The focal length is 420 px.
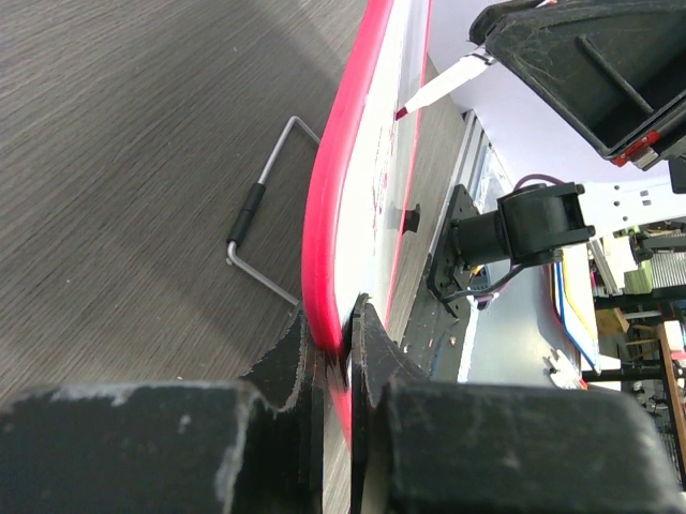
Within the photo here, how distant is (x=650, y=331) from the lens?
393.9 centimetres

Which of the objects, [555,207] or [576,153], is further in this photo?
[576,153]

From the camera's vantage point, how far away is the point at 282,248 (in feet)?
1.051

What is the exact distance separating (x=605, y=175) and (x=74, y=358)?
84.8 cm

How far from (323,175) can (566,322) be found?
0.847 m

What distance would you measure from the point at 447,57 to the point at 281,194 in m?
0.478

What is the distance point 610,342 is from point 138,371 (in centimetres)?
477.7

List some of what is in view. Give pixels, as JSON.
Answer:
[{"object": "bent wire stand", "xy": [247, 215]}]

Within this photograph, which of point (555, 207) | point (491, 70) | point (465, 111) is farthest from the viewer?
point (465, 111)

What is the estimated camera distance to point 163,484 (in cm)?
2.9

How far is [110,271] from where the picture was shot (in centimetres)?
22.2

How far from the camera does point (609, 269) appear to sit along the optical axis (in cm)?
135.6

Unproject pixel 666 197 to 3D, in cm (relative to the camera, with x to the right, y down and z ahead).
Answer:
(33.6, -6.5, 43.4)

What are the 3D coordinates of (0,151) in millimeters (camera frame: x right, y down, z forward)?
(-162, -51, 196)

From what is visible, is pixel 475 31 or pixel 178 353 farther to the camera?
pixel 178 353

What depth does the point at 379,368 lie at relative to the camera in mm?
85

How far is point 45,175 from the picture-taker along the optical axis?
0.208m

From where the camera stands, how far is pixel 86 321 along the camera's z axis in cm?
20.8
